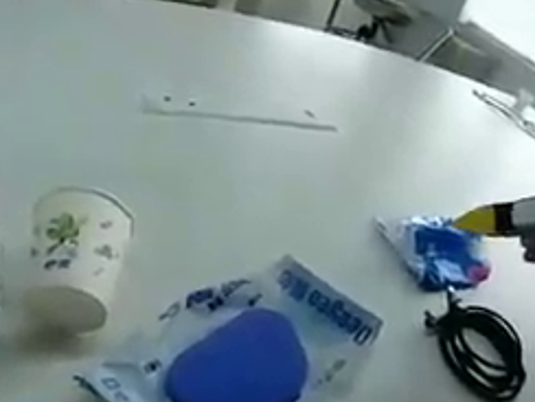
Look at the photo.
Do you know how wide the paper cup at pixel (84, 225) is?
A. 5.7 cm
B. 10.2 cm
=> A.
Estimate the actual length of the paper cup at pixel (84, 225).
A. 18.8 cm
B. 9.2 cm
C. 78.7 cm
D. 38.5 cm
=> B.
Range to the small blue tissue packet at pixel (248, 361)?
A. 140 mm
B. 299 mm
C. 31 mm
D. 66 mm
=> B.
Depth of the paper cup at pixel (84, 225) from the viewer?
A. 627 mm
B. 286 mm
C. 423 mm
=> B.
